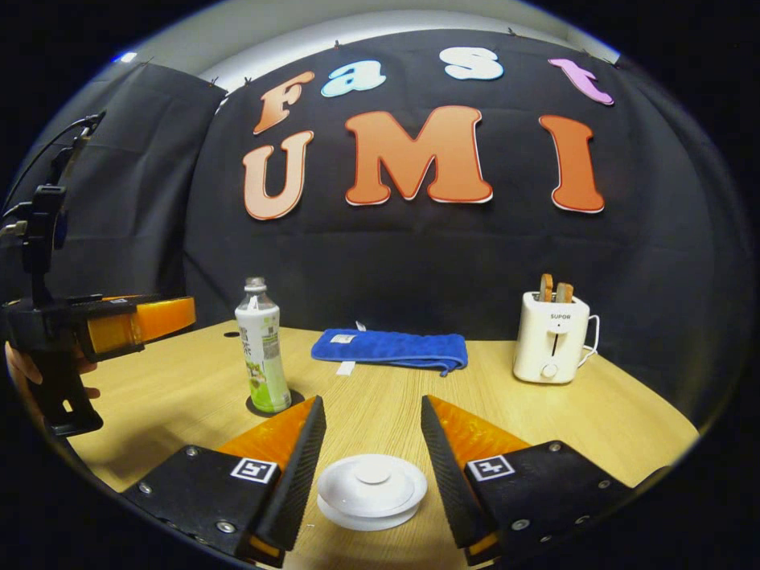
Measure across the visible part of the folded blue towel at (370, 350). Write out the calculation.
True span ≈ 33.4 cm
Opposite edges: (312, 347), (467, 355)
Apparent span = √((467 - 312)² + (355 - 347)²) = 155 px
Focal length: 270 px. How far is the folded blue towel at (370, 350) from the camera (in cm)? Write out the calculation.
Depth = focal length × true span / apparent span = 270 × 33.4 / 155 = 58.2 cm
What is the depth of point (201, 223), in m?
0.824
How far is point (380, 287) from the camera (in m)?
0.673
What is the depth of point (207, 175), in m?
0.762
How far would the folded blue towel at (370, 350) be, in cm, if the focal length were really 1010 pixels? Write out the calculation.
Depth = focal length × true span / apparent span = 1010 × 33.4 / 155 = 217.6 cm
